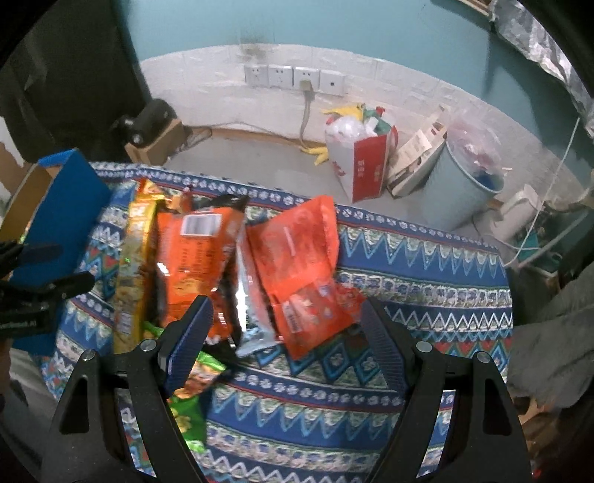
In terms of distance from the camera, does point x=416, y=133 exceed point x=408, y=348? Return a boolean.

True

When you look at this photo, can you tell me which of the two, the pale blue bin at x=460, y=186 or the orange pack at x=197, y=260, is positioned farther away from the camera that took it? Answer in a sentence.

Between the pale blue bin at x=460, y=186 and the orange pack at x=197, y=260, the more distant from the lens is the pale blue bin.

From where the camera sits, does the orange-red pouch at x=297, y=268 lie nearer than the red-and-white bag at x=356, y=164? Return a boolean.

True

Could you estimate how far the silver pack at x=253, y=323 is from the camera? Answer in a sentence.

The silver pack at x=253, y=323 sits 0.21 m from the camera.

